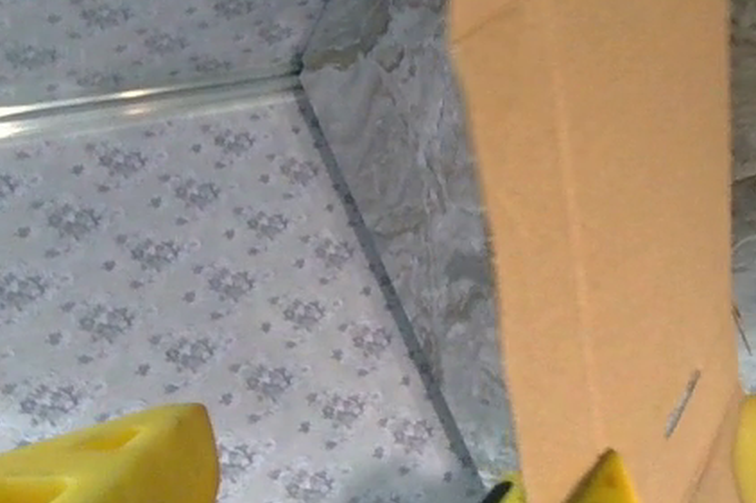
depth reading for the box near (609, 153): 206 millimetres
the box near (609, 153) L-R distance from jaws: Right by 41 millimetres
